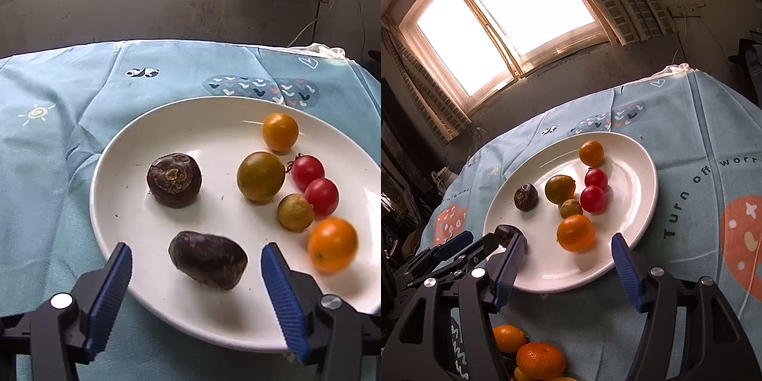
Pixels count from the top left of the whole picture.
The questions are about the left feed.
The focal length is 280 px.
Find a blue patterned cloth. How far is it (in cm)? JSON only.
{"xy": [13, 124], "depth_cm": 26.8}
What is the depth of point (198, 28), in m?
0.912
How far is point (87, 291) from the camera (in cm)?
7.9
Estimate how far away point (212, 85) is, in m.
0.344
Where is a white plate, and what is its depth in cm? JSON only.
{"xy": [368, 296], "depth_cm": 14.5}
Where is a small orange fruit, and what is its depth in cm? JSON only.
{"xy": [280, 132], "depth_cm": 26.1}
